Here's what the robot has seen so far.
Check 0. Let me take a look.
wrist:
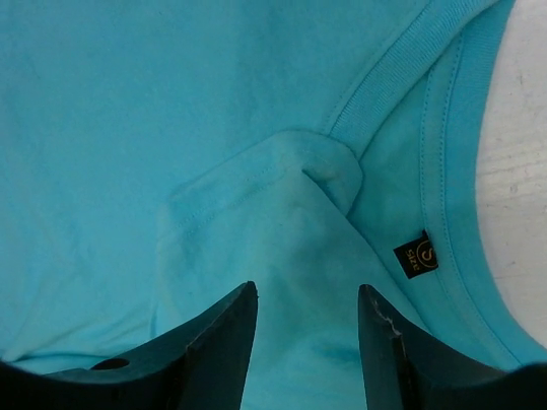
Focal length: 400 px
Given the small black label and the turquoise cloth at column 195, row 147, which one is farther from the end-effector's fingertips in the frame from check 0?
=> turquoise cloth
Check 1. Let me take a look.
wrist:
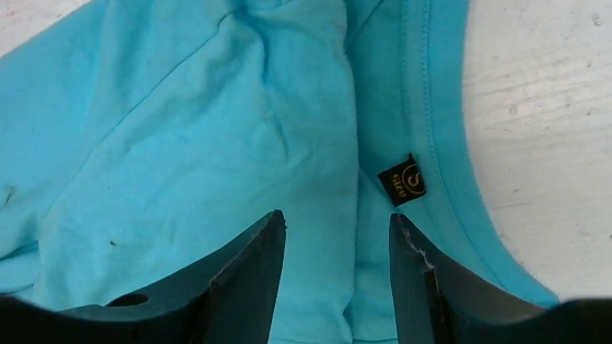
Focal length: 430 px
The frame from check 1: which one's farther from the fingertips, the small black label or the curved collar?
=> curved collar
